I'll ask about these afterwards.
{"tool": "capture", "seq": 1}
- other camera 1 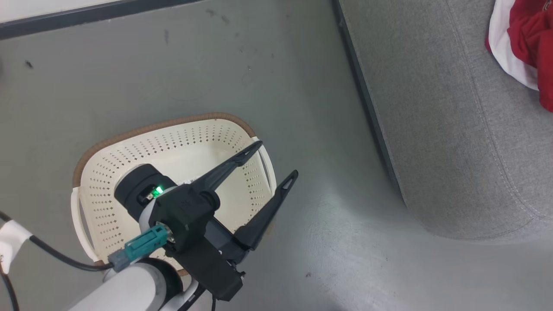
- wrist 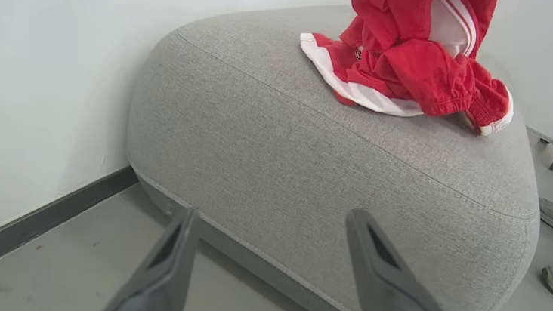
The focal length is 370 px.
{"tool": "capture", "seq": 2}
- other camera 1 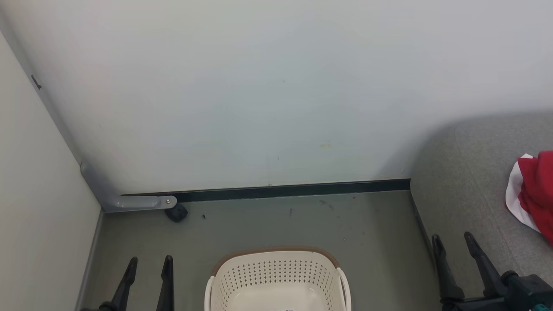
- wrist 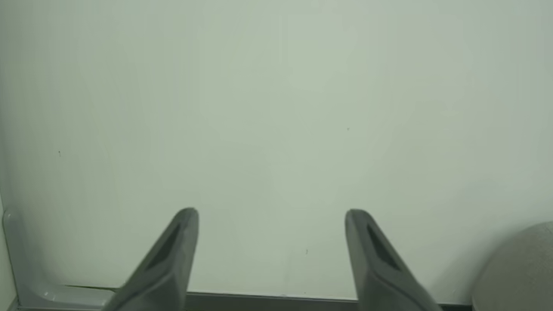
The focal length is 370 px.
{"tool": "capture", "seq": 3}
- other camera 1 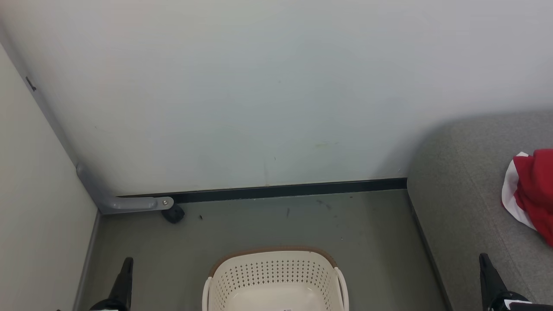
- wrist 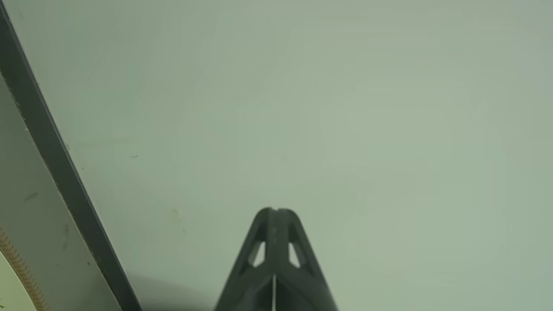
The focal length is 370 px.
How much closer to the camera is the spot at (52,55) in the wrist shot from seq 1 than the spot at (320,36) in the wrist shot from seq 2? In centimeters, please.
12.5 centimetres
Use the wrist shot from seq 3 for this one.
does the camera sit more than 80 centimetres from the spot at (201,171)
nope
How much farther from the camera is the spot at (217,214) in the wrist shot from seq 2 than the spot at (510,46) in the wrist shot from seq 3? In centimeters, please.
14.6 centimetres
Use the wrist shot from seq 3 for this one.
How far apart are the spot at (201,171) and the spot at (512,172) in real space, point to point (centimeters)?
51.6 centimetres
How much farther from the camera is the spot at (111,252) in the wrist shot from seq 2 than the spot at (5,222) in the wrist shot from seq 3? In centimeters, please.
10.3 centimetres
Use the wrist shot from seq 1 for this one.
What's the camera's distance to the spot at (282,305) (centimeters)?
59.5 centimetres
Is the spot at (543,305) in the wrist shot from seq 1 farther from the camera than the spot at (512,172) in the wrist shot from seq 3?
yep
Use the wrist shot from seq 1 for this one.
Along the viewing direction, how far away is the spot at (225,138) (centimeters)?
46.8 centimetres
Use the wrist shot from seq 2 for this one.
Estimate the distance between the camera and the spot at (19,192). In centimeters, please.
59.2 centimetres
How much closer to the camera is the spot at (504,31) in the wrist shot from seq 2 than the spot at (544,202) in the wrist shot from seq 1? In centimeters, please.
60.0 centimetres
